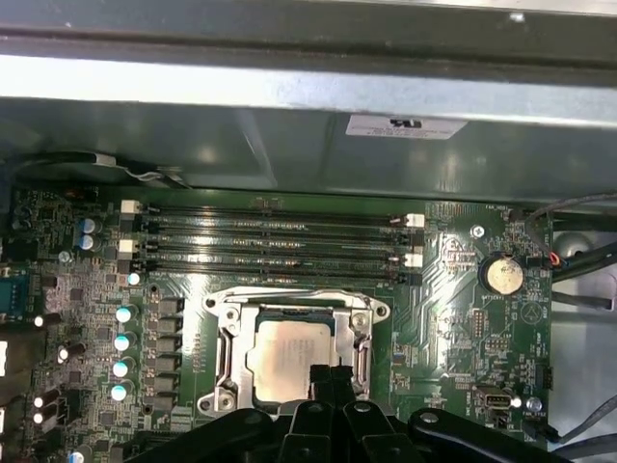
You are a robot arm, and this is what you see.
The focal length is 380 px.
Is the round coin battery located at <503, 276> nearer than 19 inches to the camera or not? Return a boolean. True
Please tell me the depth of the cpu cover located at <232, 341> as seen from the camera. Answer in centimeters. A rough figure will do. ~20 centimeters.
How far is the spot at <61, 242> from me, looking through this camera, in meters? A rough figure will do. ~0.21 meters.
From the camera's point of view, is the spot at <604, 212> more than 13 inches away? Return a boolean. False
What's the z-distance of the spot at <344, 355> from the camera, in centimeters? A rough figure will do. ~20 centimeters.
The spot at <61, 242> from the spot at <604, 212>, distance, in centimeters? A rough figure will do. ~32 centimeters.
